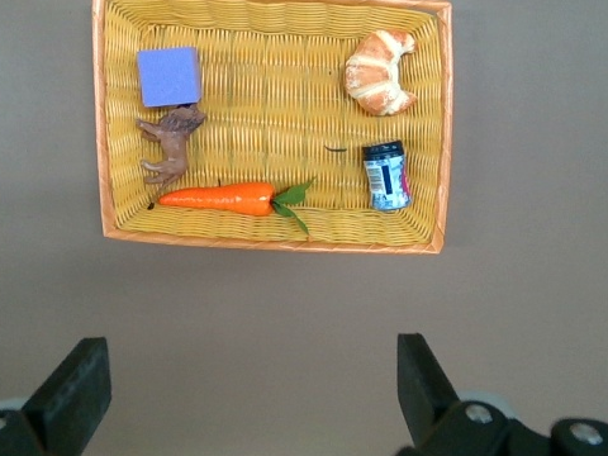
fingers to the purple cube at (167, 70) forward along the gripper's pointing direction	15.2 in
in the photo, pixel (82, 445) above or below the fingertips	below
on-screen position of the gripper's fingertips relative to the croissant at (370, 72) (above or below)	below
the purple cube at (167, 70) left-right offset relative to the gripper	left by 4.6 in
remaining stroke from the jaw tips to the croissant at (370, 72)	15.9 in
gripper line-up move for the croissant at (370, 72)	right by 4.2 in, up by 4.6 in
